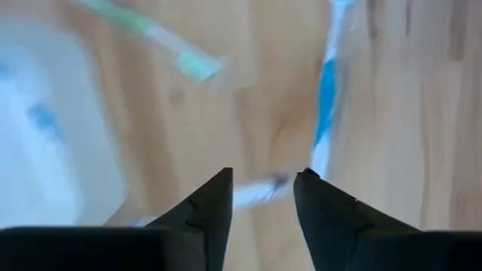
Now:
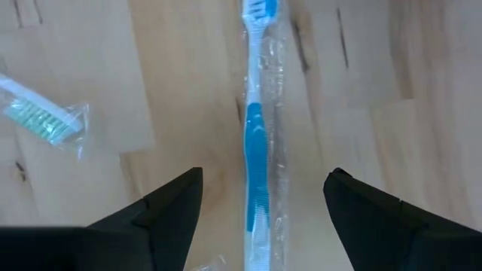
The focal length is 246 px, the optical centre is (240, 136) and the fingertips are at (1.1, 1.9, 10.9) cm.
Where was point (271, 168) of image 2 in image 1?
[336, 109]
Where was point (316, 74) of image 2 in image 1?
[381, 39]
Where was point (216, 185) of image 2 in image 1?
[296, 117]
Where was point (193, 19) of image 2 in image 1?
out of view
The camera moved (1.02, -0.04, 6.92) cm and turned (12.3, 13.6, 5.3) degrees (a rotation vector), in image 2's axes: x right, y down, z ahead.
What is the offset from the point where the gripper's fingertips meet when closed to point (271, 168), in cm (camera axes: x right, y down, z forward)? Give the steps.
In image 1: (336, 109)
Lens distortion: small, but there's too little parallax to triangulate reliably
Estimated depth ≈ 12.4 cm
Right of the camera = (x − centre x) × depth / focal length = (271 − 240) × 12.4 / 246 = 1.6 cm
Down from the camera = (y − centre y) × depth / focal length = (168 − 136) × 12.4 / 246 = 1.6 cm
From the fingertips = (right, down, depth) − fingertips = (1.6, 1.6, 12.4) − (1.1, 1.9, 10.9) = (0.5, -0.3, 1.5) cm
If I closed now, would that point be between the fingertips? maybe
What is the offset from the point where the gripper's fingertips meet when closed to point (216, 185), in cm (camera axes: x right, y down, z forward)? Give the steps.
In image 1: (296, 117)
Lens distortion: small
Without the rotation = (296, 117) rotated by (-12.3, -13.6, -5.3) degrees = (237, 168)
Disparity in x = 237 − 216 = 21 px
Pixels from centre = 237 − 240 = -3 px
Depth = (focal length × move right − pixels from centre × move ahead) / disparity = (246 × 1.02 − (-3) × 6.92) / 21 = (250.92 − (-20.76)) / 21 = 271.68 / 21 = 12.9 cm
Right of the camera = (x − centre x) × depth / focal length = (216 − 240) × 12.9 / 246 = -1.3 cm
Down from the camera = (y − centre y) × depth / focal length = (185 − 136) × 12.9 / 246 = 2.6 cm
From the fingertips = (right, down, depth) − fingertips = (-1.3, 2.6, 12.9) − (1.1, 1.9, 10.9) = (-2.4, 0.7, 2.0) cm
If I closed now, would that point be between the fingertips? no
